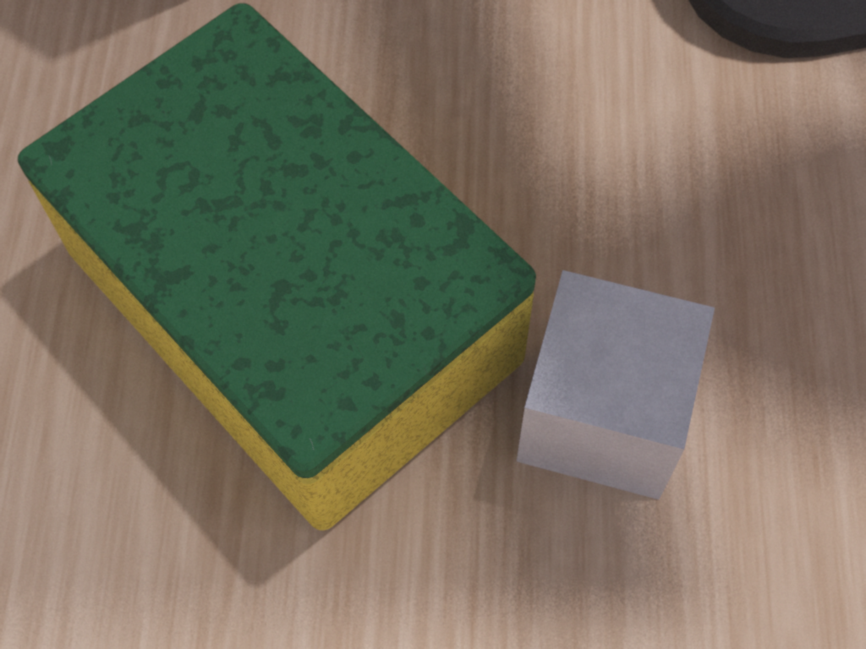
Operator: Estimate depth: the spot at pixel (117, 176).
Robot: The spot at pixel (117, 176) sits about 9 in away.
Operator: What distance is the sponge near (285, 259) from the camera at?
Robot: Its depth is about 9 in.
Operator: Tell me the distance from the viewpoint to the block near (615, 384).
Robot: 9 in or so.
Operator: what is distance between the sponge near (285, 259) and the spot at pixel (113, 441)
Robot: About 2 in, straight-line.
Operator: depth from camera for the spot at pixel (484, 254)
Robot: About 9 in.
